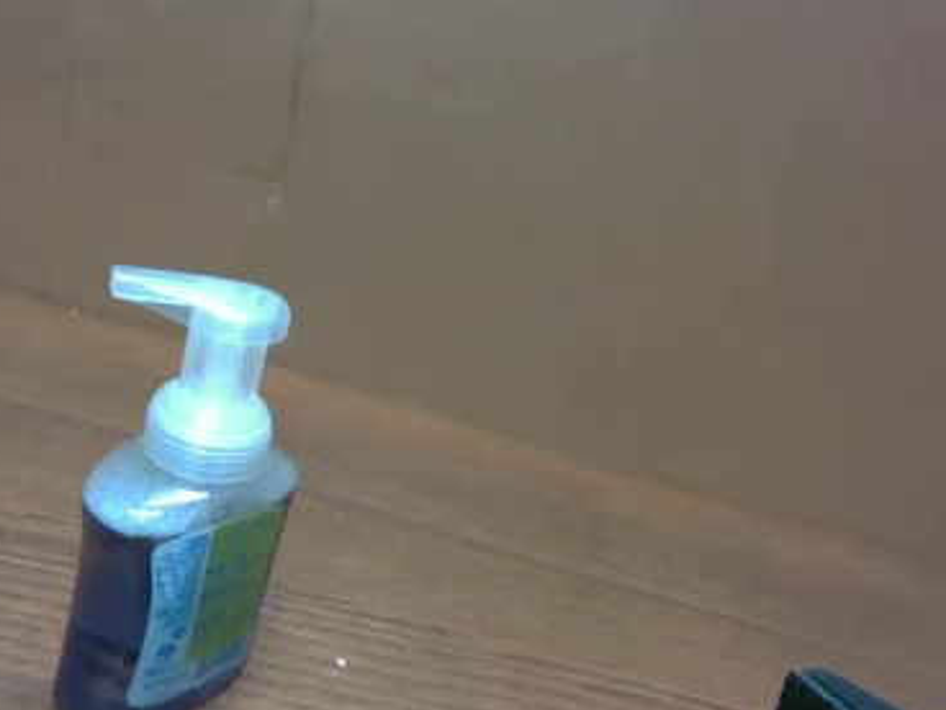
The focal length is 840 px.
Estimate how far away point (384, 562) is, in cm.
44.9
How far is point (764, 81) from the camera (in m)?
0.52
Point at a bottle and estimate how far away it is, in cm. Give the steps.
Position in the image: (191, 487)
Edge pixels: (83, 496), (282, 523)
Size in the image = sqrt((282 - 83)**2 + (523 - 496)**2) = 201 px
True size ~ 7.0 cm
Depth = focal length * true size / size in the image = 840 * 7.0 / 201 = 29.3 cm
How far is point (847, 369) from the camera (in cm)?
59.5
